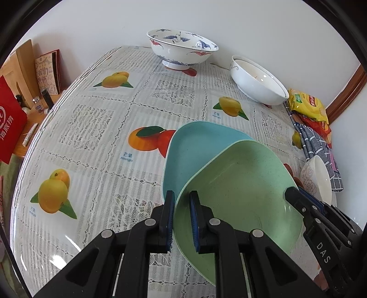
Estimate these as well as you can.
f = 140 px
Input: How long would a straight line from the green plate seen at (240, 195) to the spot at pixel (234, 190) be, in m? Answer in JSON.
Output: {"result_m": 0.011}
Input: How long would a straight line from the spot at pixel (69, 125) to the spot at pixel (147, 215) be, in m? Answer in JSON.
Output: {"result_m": 0.188}
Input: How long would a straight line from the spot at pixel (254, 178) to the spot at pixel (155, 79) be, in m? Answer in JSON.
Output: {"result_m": 0.262}
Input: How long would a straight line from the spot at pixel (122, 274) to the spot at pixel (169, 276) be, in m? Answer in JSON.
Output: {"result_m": 0.120}
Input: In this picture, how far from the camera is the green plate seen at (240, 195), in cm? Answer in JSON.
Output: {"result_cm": 15.4}
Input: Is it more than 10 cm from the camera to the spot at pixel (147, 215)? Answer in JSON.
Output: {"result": true}
